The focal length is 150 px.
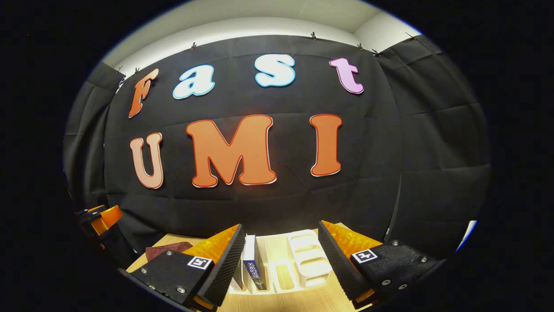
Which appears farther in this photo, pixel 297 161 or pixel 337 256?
pixel 297 161

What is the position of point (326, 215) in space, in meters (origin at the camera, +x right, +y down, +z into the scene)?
(0.285, 0.386, 0.736)

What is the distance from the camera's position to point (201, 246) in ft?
0.275

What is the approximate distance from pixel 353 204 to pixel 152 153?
46.28 inches

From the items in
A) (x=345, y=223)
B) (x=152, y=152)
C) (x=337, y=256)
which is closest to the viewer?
(x=337, y=256)

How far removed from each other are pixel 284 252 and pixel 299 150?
520 mm

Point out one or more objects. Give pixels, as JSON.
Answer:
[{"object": "white bookshelf", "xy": [295, 264]}, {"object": "schoolbag", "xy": [167, 249]}, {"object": "wooden table", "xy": [282, 307]}]

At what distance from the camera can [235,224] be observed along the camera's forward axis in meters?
0.654

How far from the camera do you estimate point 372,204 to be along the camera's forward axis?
74.4 centimetres

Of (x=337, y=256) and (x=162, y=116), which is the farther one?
(x=162, y=116)

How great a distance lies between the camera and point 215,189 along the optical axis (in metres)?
0.619

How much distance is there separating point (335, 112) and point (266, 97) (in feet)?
1.213

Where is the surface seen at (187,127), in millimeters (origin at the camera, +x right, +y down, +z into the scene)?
(-422, -155, 584)

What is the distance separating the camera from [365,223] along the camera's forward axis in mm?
756

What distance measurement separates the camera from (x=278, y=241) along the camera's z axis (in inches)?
17.75

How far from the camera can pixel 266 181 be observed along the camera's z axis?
66.4 cm

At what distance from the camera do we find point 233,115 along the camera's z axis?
2.113 ft

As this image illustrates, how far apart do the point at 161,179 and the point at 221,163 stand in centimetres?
35.5
